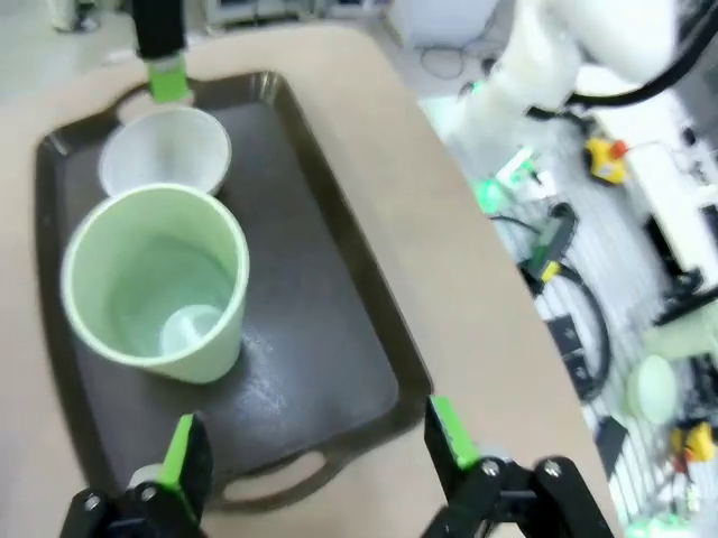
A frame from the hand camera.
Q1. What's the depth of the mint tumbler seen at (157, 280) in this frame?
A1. 26.0cm

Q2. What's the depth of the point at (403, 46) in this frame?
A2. 189.6cm

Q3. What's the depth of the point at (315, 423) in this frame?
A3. 31.0cm

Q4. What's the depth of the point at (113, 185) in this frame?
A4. 30.3cm

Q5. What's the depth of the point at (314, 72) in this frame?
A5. 46.1cm

